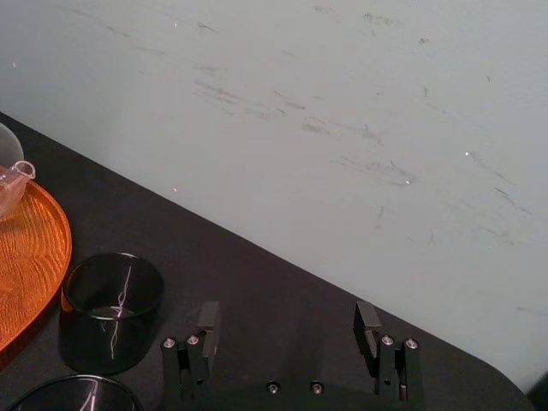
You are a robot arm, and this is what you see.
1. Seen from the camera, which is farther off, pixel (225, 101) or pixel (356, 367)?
pixel (225, 101)
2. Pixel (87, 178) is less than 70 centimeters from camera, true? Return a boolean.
true
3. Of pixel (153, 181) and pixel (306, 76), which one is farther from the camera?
pixel (153, 181)
